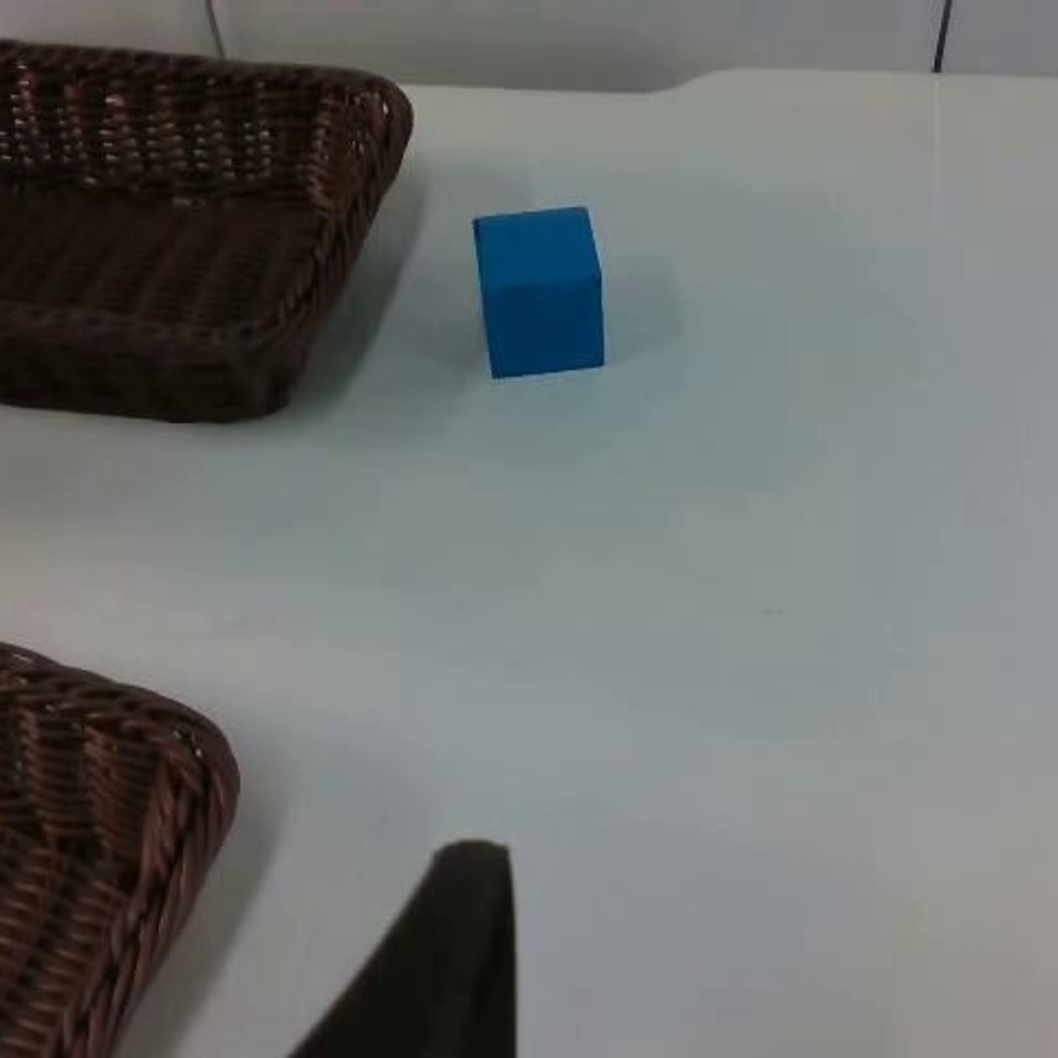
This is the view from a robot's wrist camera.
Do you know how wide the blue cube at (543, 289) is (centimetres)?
Best guess: 5.0 centimetres.
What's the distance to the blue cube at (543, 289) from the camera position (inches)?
21.6 inches from the camera.
